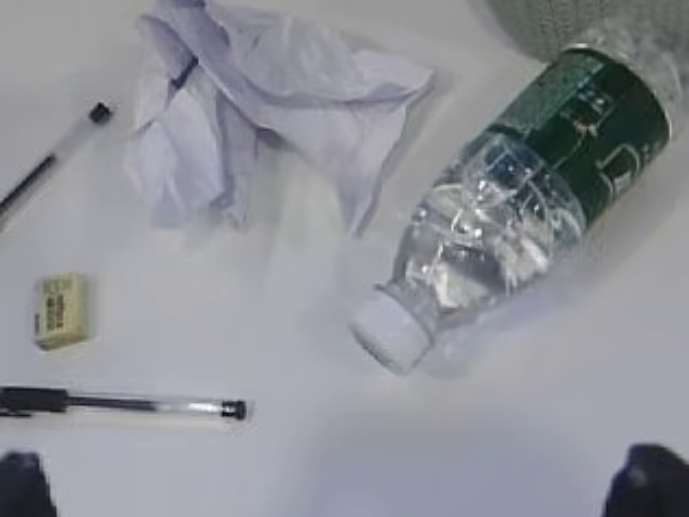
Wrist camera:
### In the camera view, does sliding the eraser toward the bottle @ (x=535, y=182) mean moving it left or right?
Right.

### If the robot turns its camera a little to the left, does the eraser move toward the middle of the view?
Yes.

